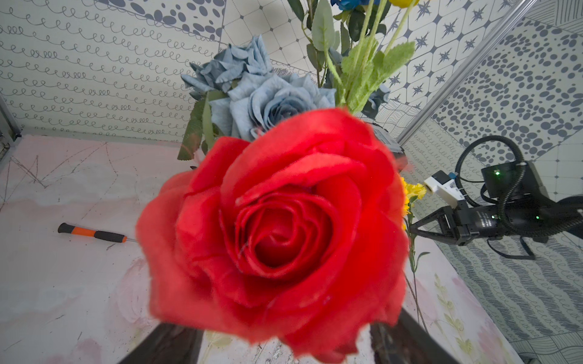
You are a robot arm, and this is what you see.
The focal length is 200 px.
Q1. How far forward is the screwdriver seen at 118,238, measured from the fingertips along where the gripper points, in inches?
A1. Around 8.4 in forward.

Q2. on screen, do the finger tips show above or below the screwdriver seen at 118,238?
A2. The finger tips appear below the screwdriver seen at 118,238 in the picture.

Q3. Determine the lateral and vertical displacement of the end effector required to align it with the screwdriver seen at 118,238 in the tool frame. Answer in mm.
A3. It's 297 mm to the left and 164 mm down in the gripper's frame.

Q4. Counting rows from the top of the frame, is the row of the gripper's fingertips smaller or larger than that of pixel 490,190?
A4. The row number is larger for the gripper's fingertips.

